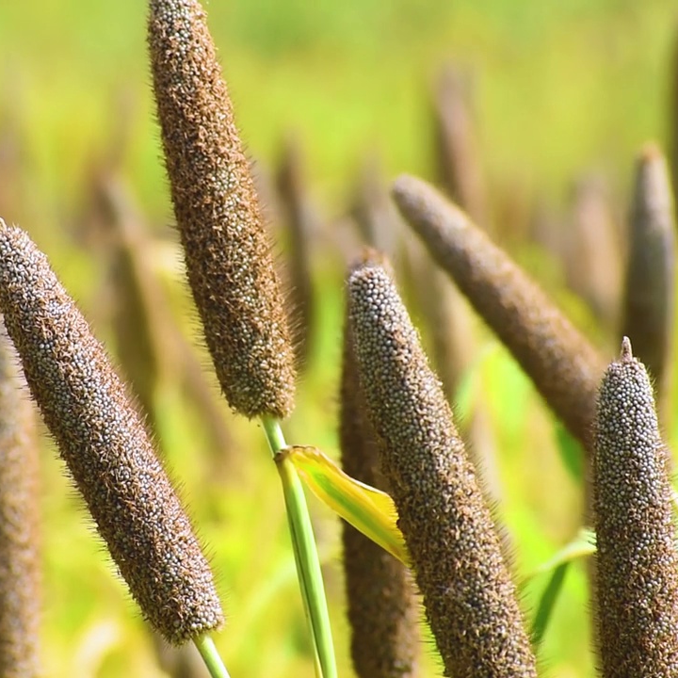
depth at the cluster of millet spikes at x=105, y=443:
99.0 centimeters
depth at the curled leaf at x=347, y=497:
107.3 centimeters
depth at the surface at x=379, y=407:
98.6 centimeters
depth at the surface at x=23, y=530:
124.5 centimeters
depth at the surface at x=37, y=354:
96.9 centimeters
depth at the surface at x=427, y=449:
98.4 centimeters
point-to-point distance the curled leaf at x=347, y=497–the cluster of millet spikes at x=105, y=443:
14.7 centimeters
